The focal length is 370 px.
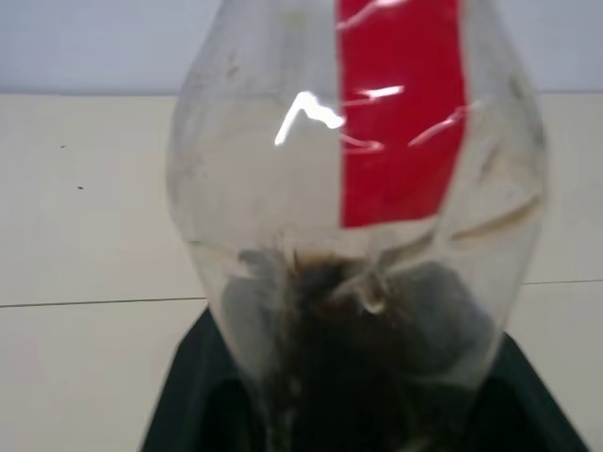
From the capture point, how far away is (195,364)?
6.3cm

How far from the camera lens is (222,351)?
0.216 feet
